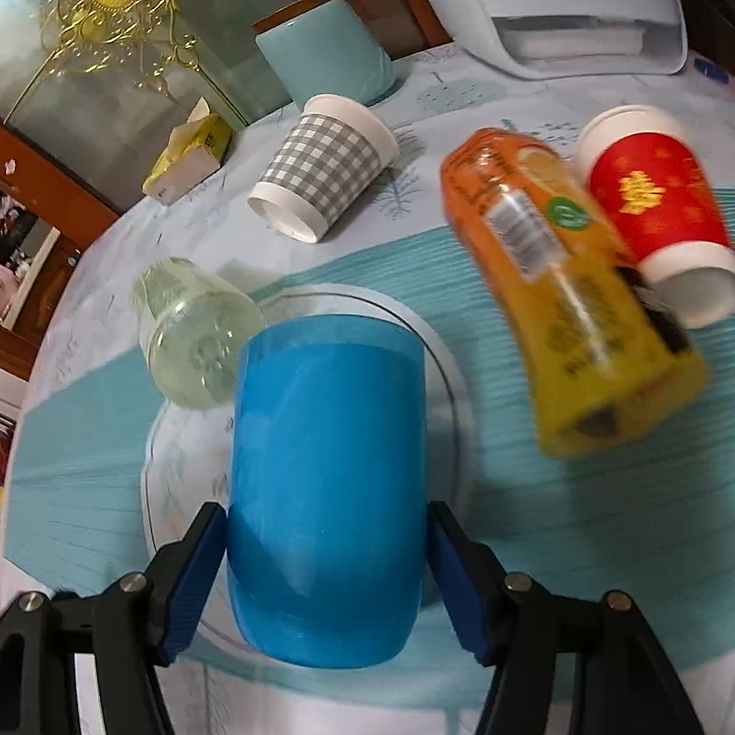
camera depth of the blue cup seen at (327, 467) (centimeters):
9.5
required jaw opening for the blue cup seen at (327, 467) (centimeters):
5.7
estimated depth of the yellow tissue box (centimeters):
34.0
